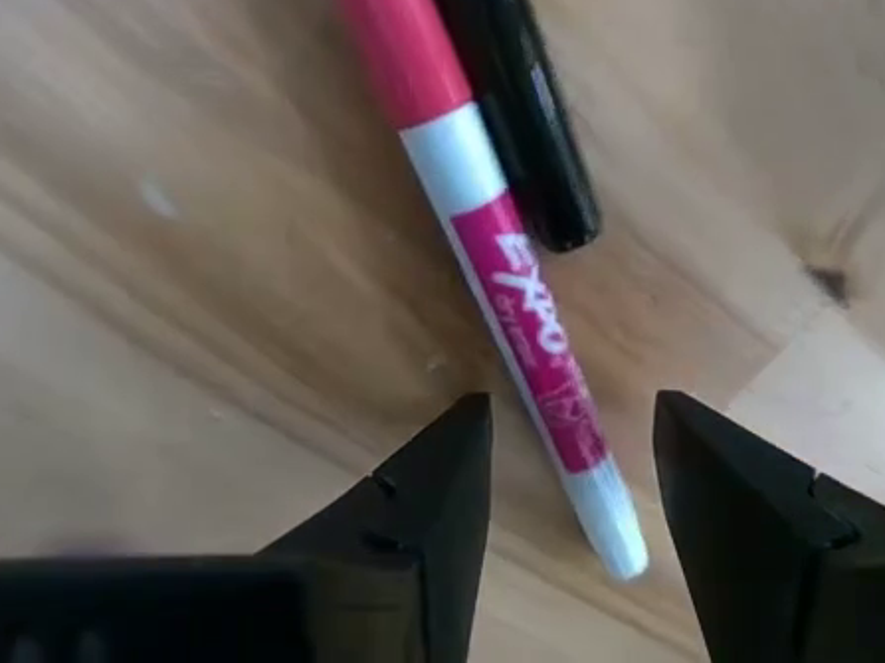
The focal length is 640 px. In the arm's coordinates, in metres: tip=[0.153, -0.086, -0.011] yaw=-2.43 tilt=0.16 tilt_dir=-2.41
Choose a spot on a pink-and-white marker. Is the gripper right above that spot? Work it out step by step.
Pink-and-white marker: pixel (497, 248)
Where the gripper would land: (578, 418)
Error right in the image ~ -0.014 m
Error up in the image ~ 0.032 m
Image right, in the arm's axes = (cos(yaw), sin(yaw)) = (cos(-2.43), sin(-2.43)) = (-0.757, -0.653)
Image up, in the arm's axes = (-sin(yaw), cos(yaw)) = (0.653, -0.757)
Move = error right * image right + error up * image up = -0.014 * (-0.757, -0.653) + 0.032 * (0.653, -0.757) = (0.031, -0.015) m
Goal = tip + move = (0.153, -0.086) + (0.031, -0.015) = (0.184, -0.101) m
Distance to move = sqrt(0.031**2 + (-0.015)**2) = 0.034 m
Lined up (within 0.02 m)? 0.034 >= 0.02, so no
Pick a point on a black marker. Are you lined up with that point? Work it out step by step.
Black marker: pixel (517, 88)
Where the gripper would land: (578, 418)
Error right in the image ~ -0.010 m
Error up in the image ~ 0.054 m
Image right, in the arm's axes = (cos(yaw), sin(yaw)) = (cos(-2.43), sin(-2.43)) = (-0.757, -0.653)
Image up, in the arm's axes = (-sin(yaw), cos(yaw)) = (0.653, -0.757)
Move = error right * image right + error up * image up = -0.010 * (-0.757, -0.653) + 0.054 * (0.653, -0.757) = (0.043, -0.034) m
Goal = tip + move = (0.153, -0.086) + (0.043, -0.034) = (0.196, -0.120) m
Distance to move = sqrt(0.043**2 + (-0.034)**2) = 0.055 m
Lined up (within 0.02 m)? 0.055 >= 0.02, so no
